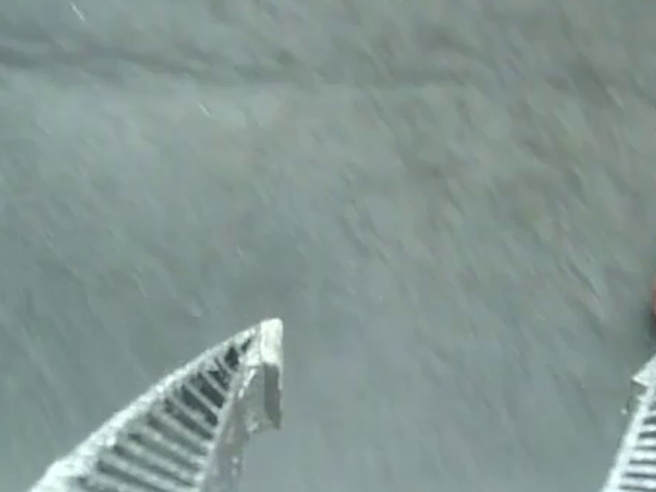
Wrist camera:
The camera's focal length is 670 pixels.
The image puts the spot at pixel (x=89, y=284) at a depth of 19 cm.
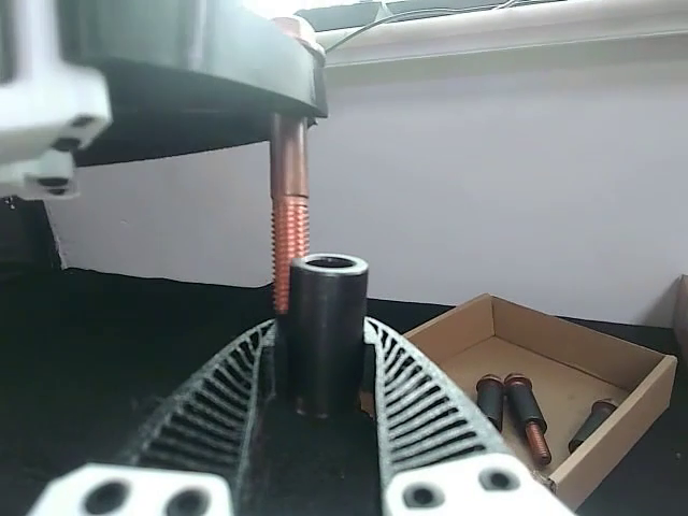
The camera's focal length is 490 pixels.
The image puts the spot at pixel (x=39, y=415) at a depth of 42 cm.
